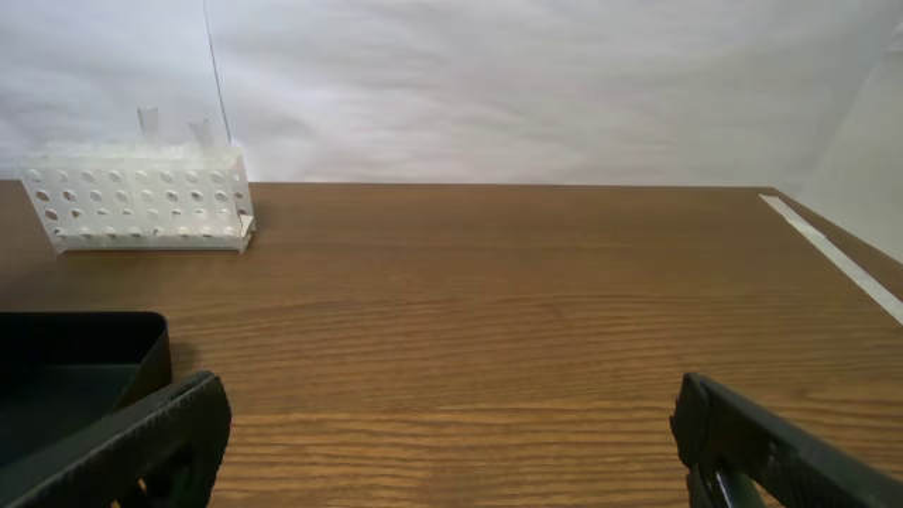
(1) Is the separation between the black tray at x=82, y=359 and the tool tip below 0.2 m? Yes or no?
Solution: No.
